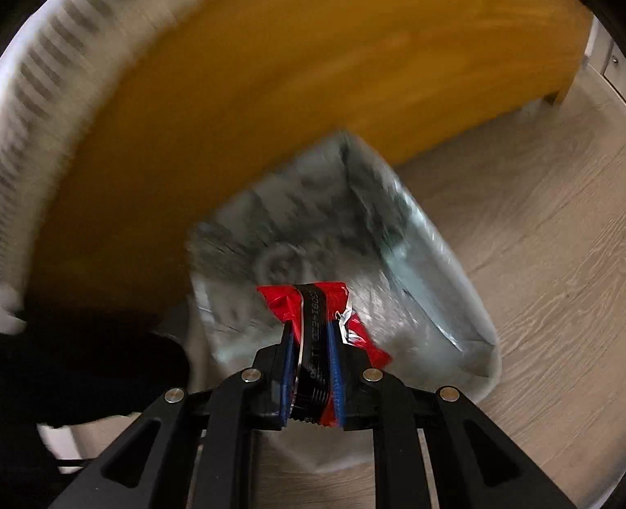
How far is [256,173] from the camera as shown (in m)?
0.208

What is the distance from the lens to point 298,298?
0.407ft

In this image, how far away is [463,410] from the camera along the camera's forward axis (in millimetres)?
54

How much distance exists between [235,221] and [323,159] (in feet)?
0.349

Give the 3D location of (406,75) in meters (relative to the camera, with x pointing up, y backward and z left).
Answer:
(0.154, -0.162, -0.079)

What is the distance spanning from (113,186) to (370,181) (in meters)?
0.215

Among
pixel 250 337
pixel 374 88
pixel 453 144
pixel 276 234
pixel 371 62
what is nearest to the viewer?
pixel 371 62

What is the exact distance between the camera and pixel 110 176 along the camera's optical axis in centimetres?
12.8

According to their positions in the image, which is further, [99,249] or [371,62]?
[99,249]

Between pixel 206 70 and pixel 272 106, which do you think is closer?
pixel 206 70

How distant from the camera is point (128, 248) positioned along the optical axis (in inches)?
8.07

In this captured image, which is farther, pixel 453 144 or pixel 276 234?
pixel 453 144

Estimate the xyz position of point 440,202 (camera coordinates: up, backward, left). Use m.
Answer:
(0.083, -0.350, -0.200)

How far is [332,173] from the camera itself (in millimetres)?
227

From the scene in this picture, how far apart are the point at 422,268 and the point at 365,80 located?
0.170 meters

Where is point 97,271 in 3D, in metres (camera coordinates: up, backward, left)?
(-0.017, -0.207, 0.247)

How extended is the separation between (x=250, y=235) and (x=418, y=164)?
0.985 ft

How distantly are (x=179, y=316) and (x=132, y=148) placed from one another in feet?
1.219

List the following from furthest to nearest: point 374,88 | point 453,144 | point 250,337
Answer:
point 453,144 → point 250,337 → point 374,88

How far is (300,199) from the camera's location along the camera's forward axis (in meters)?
0.246

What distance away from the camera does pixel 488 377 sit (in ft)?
0.489

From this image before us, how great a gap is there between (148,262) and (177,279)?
0.253ft

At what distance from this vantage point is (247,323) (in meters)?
0.246
